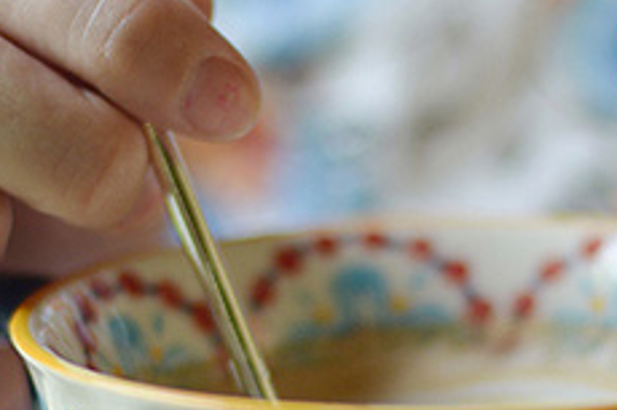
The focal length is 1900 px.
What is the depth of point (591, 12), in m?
0.42
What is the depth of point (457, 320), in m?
0.32
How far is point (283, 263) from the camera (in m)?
0.31
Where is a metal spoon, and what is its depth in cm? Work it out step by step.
Location: (210, 269)
Opposite edges: (148, 124), (264, 400)
Size in the image = √((264 - 148)² + (400 - 124)²) = 299 px
Actual size ≈ 4.2 cm
Distance from the camera = focal length × actual size / size in the image = 1900 × 4.2 / 299 = 26.7 cm
